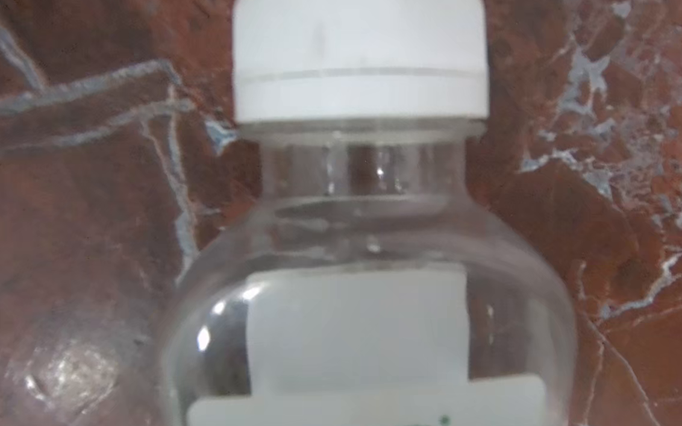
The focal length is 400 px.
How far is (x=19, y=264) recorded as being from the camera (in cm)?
9.3

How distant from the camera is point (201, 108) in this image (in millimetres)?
92

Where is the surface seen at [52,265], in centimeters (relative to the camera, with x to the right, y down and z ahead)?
(-6.2, 1.1, 9.4)

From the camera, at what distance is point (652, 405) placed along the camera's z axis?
117mm

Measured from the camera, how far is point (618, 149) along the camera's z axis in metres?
0.103

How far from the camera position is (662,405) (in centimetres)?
11.7

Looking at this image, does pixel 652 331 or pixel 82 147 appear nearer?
pixel 82 147

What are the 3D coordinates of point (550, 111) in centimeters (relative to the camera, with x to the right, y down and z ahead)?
(5.3, -2.4, 10.0)

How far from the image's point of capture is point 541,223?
104 millimetres

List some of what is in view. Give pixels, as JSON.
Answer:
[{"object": "clear bottle", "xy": [363, 350]}]

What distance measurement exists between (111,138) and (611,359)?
0.142m

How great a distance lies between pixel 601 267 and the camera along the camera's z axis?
0.108 metres

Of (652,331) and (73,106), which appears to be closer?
(73,106)

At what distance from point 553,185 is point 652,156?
3.0 centimetres

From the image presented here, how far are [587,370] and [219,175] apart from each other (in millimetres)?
114

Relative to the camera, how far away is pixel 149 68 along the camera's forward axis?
9.0 centimetres

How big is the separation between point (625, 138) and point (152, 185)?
11.8 centimetres
